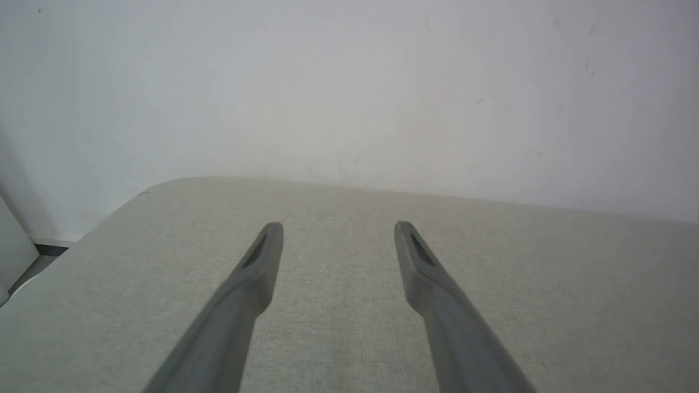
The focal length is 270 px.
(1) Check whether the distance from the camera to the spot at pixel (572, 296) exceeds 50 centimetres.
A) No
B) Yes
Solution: A) No
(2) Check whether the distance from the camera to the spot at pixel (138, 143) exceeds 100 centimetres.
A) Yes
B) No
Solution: B) No
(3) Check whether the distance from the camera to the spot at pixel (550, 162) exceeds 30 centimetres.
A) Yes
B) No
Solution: A) Yes
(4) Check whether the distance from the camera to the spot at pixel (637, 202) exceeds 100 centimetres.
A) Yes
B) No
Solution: B) No
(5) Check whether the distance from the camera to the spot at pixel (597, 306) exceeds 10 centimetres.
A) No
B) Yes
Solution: B) Yes
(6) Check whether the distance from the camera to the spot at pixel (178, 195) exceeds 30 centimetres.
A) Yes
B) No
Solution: A) Yes
